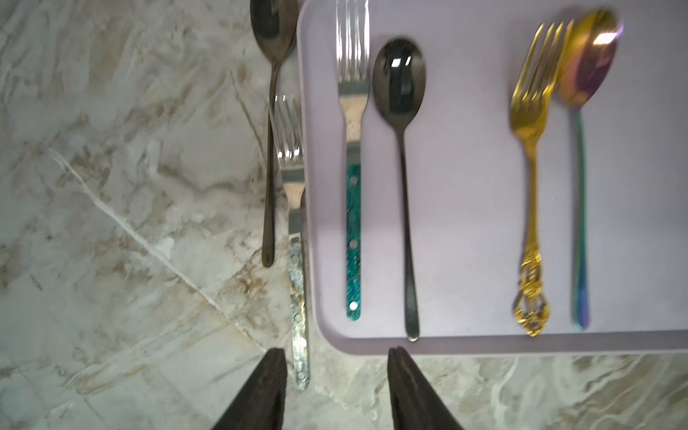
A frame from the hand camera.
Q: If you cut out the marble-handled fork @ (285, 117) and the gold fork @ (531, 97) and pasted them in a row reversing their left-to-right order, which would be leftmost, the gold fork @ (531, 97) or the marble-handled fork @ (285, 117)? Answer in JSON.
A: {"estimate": "the gold fork"}
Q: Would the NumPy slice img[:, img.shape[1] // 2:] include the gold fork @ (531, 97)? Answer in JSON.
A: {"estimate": "yes"}
